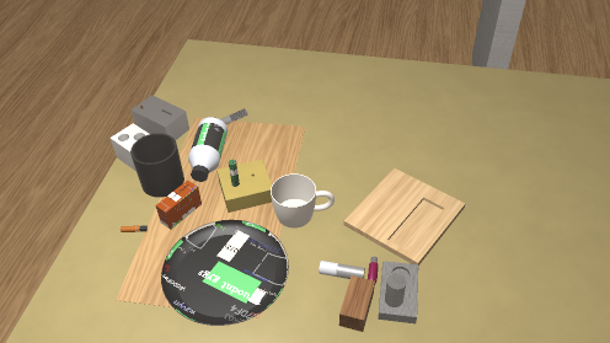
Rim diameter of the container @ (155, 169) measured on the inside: 72 millimetres
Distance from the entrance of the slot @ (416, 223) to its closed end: 6 millimetres
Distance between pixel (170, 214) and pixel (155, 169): 85 millimetres
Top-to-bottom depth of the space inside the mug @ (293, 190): 56 millimetres
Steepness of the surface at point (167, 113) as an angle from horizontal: 0°
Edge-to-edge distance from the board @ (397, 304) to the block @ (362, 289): 10 millimetres
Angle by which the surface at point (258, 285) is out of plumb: 90°
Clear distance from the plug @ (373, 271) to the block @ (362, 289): 10 millimetres
